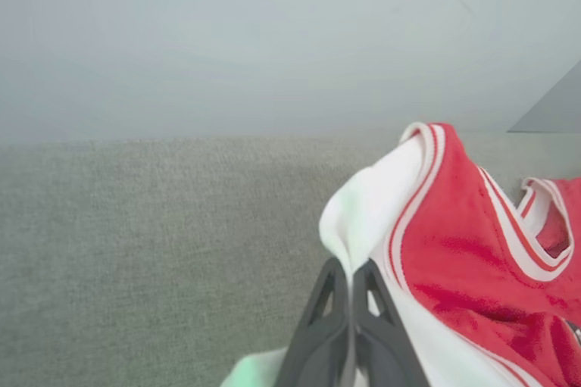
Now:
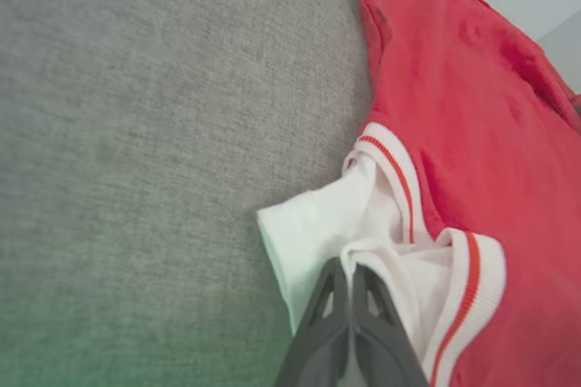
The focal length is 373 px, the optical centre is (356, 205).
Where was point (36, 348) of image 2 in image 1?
out of view
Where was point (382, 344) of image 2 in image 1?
on the gripper
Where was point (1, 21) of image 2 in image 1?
out of view
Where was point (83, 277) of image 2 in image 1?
out of view
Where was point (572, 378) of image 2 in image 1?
out of view
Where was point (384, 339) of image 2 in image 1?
on the gripper
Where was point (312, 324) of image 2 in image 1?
on the gripper
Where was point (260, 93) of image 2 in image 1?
out of view
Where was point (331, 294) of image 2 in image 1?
on the gripper
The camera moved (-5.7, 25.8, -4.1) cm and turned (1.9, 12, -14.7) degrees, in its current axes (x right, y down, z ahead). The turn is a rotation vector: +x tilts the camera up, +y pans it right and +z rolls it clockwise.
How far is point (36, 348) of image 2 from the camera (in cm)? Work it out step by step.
Match in image 1: out of view, so can't triangulate
Depth ≈ 7.5 cm
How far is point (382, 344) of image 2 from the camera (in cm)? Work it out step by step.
Match in image 1: it moves with the camera, so can't triangulate
Depth ≈ 7.1 cm
